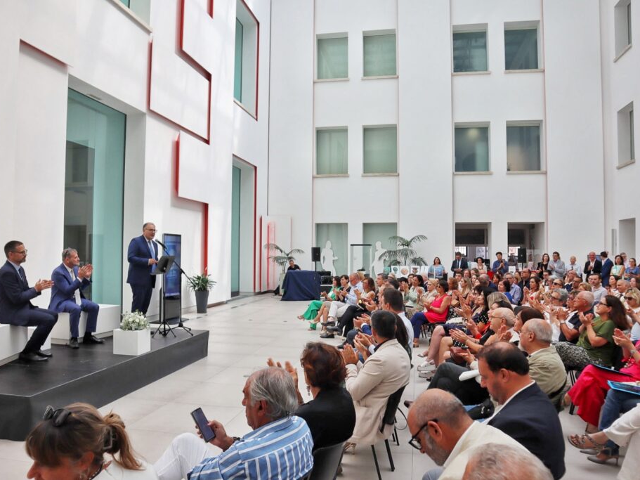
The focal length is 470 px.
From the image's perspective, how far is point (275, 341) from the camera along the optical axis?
8.19 m

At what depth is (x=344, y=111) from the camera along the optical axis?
17.7m

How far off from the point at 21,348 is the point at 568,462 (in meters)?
5.14

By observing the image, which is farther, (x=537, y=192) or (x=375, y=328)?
(x=537, y=192)

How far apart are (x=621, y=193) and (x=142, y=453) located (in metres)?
15.7

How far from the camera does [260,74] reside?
17338 mm

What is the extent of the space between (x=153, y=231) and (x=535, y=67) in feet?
49.9

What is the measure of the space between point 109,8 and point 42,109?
2.72 meters

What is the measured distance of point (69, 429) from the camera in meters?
1.58

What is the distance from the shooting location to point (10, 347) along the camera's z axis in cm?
467

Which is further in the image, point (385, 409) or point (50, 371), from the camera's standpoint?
point (50, 371)

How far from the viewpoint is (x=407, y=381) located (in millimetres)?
3413

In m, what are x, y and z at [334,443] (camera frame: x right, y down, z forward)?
(0.08, 1.06, 2.44)

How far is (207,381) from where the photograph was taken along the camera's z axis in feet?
18.3

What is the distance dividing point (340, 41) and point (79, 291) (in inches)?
601

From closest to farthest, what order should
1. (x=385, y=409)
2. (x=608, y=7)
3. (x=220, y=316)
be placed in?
(x=385, y=409), (x=220, y=316), (x=608, y=7)

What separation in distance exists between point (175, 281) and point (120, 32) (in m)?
5.21

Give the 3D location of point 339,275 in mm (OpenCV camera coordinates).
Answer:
(737, 1321, 17571)

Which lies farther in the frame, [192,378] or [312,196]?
[312,196]

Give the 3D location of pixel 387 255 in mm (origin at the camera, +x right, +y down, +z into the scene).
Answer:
(2457, 564, 17057)

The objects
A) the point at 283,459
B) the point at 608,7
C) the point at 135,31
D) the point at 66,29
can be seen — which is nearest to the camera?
the point at 283,459

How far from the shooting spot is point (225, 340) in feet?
26.9

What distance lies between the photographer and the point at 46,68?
22.0 feet
